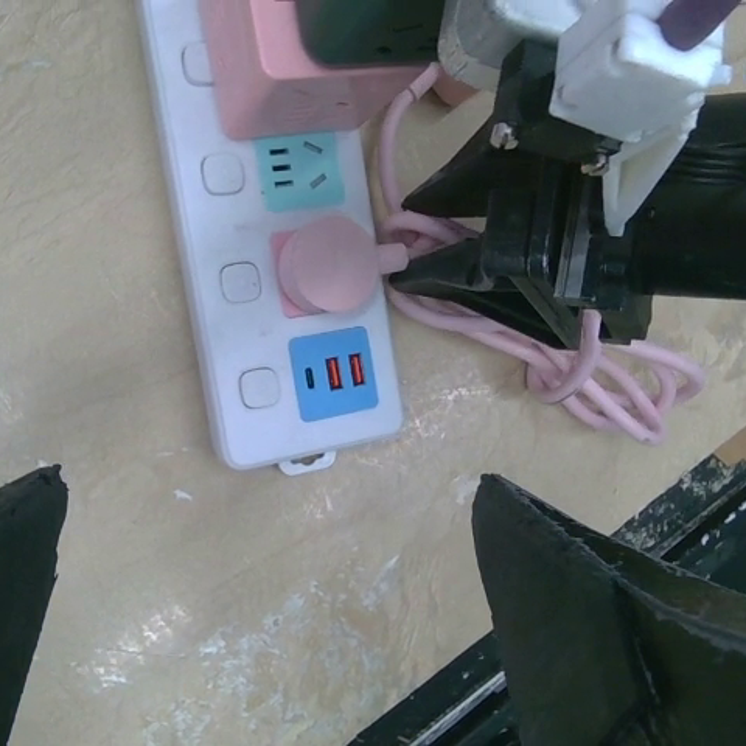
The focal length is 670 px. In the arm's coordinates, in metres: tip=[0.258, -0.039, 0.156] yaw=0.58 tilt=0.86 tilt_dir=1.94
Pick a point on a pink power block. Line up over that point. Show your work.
Pink power block: pixel (283, 97)
Going straight down, the gripper lands at: (210, 438)
Error right in the image ~ 0.016 m
Error up in the image ~ 0.114 m
Image right, in the arm's axes = (cos(yaw), sin(yaw)) = (cos(0.58), sin(0.58)) = (0.836, 0.548)
Image up, in the arm's axes = (-sin(yaw), cos(yaw)) = (-0.548, 0.836)
Move = error right * image right + error up * image up = 0.016 * (0.836, 0.548) + 0.114 * (-0.548, 0.836) = (-0.049, 0.104) m
New position = tip + move = (0.258, -0.039) + (-0.049, 0.104) = (0.209, 0.065) m
Distance to move = sqrt((-0.049)**2 + 0.104**2) = 0.115 m
Lined up before moving (within 0.02 m)? 0.115 >= 0.02, so no
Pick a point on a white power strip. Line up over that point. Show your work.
White power strip: pixel (297, 372)
Going straight down, the gripper lands at: (210, 438)
Error right in the image ~ 0.034 m
Error up in the image ~ 0.027 m
Image right, in the arm's axes = (cos(yaw), sin(yaw)) = (cos(0.58), sin(0.58)) = (0.836, 0.548)
Image up, in the arm's axes = (-sin(yaw), cos(yaw)) = (-0.548, 0.836)
Move = error right * image right + error up * image up = 0.034 * (0.836, 0.548) + 0.027 * (-0.548, 0.836) = (0.014, 0.041) m
New position = tip + move = (0.258, -0.039) + (0.014, 0.041) = (0.272, 0.002) m
Distance to move = sqrt(0.014**2 + 0.041**2) = 0.043 m
Lined up before moving (within 0.02 m)? 0.043 >= 0.02, so no
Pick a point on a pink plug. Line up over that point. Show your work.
Pink plug: pixel (334, 263)
Going straight down, the gripper lands at: (210, 438)
Error right in the image ~ 0.044 m
Error up in the image ~ 0.068 m
Image right, in the arm's axes = (cos(yaw), sin(yaw)) = (cos(0.58), sin(0.58)) = (0.836, 0.548)
Image up, in the arm's axes = (-sin(yaw), cos(yaw)) = (-0.548, 0.836)
Move = error right * image right + error up * image up = 0.044 * (0.836, 0.548) + 0.068 * (-0.548, 0.836) = (0.000, 0.081) m
New position = tip + move = (0.258, -0.039) + (0.000, 0.081) = (0.258, 0.042) m
Distance to move = sqrt(0.000**2 + 0.081**2) = 0.081 m
Lined up before moving (within 0.02 m)? 0.081 >= 0.02, so no
